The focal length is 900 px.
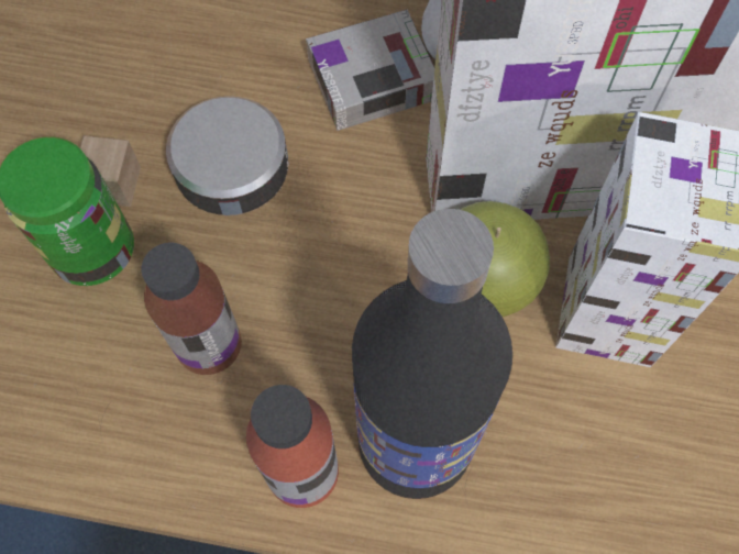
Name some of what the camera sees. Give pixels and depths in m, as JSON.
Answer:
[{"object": "box", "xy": [372, 69], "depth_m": 0.677}, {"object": "bottle", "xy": [190, 309], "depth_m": 0.520}]

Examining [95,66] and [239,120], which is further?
[95,66]

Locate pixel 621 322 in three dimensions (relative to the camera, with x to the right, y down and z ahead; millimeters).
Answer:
(156, 28, 553)

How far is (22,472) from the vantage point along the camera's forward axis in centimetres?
58.7

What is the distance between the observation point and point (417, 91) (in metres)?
0.68

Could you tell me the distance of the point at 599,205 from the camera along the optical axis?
546 mm

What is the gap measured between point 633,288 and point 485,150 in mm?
128

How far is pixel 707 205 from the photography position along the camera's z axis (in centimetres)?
45.2

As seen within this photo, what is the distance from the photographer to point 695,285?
486 mm

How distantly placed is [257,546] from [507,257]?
241mm

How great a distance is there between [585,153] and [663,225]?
0.14m

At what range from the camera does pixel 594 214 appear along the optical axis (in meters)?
0.56

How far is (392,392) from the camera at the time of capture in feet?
1.31

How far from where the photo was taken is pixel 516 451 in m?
0.59

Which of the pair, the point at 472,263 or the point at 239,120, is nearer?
the point at 472,263

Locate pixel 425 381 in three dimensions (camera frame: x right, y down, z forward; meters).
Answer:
(0.024, 0.045, 0.385)

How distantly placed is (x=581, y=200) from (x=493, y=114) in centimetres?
13.9
